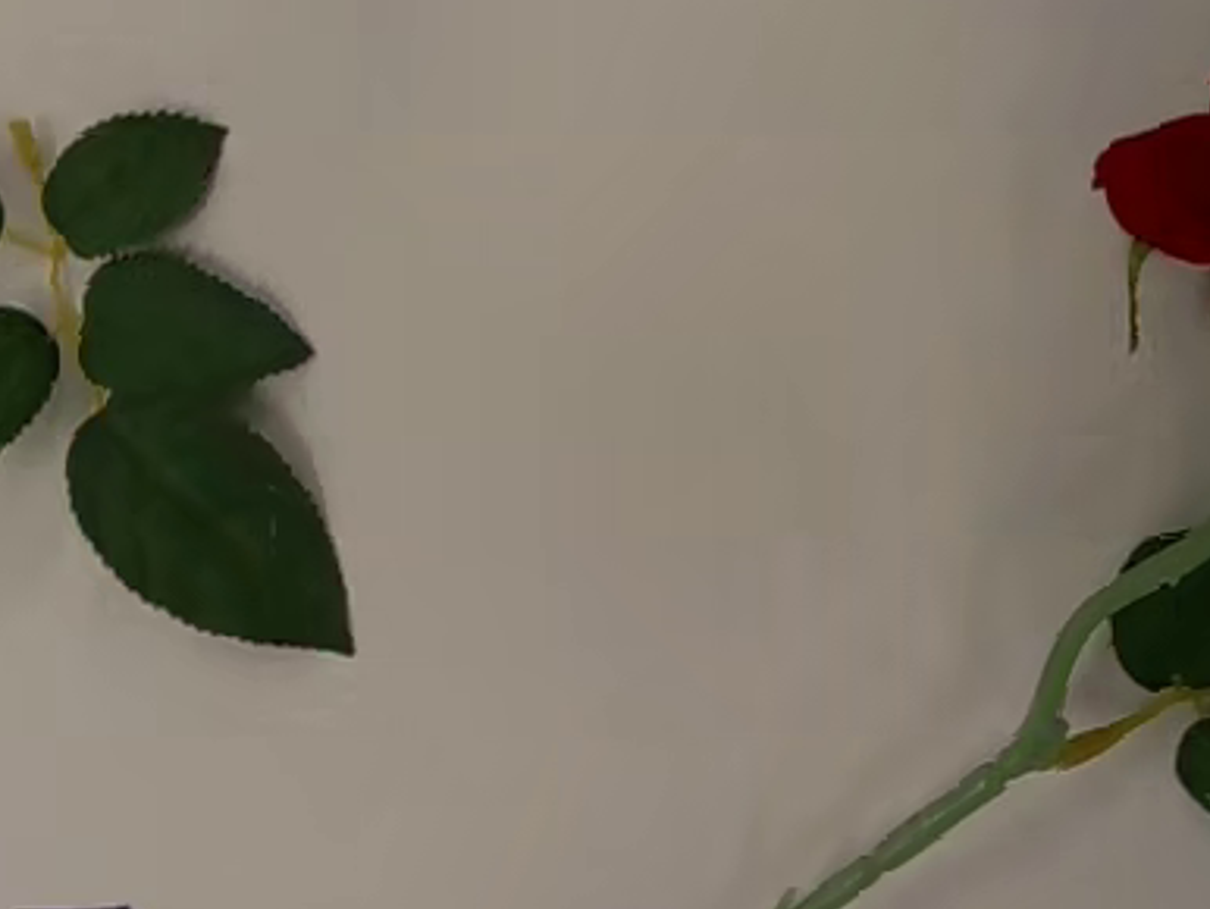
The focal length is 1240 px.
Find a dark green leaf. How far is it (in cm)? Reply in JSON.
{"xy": [205, 518], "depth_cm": 26.2}
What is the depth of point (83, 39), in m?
0.279
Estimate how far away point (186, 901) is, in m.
0.283
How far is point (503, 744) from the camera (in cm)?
25.3
